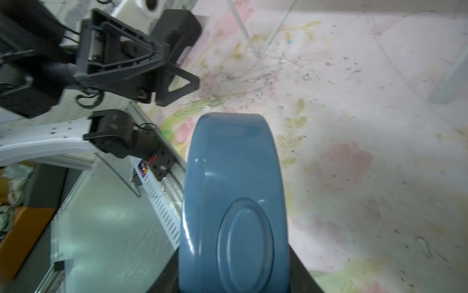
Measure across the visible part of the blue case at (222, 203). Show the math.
Real size ~ 4.0 cm
Edge pixels: (183, 203), (284, 203)
Size in pixels = 284 - 183 = 101 px
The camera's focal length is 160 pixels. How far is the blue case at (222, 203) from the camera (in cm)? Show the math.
Distance = focal length * real size / size in pixels = 160 * 4.0 / 101 = 6.3 cm
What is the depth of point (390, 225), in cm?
18.7
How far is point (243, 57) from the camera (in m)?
0.390
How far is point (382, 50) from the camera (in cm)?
24.2
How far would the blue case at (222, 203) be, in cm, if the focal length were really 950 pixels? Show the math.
Distance = focal length * real size / size in pixels = 950 * 4.0 / 101 = 37.6 cm
